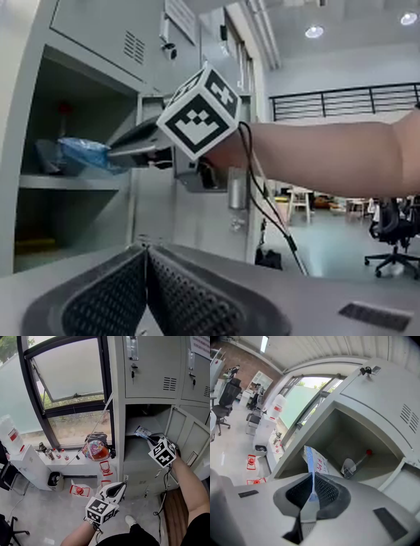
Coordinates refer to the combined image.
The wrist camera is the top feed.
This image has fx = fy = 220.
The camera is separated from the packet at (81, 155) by 29.0 cm.
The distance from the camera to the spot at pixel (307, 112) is 634.9 cm.
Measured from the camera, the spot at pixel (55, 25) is 24.3 cm away.
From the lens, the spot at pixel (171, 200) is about 45.3 cm away.
